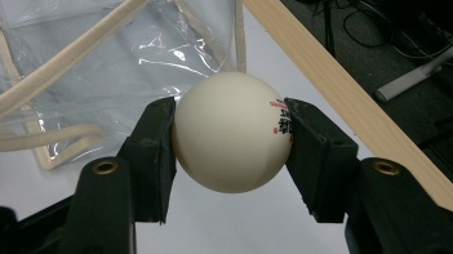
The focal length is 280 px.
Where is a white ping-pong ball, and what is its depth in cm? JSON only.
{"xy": [231, 136], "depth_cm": 8.2}
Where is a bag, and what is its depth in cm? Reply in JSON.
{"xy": [105, 32], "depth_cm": 15.8}
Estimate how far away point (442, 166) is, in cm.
115.3
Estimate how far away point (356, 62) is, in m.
1.376
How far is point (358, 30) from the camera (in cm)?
150.2
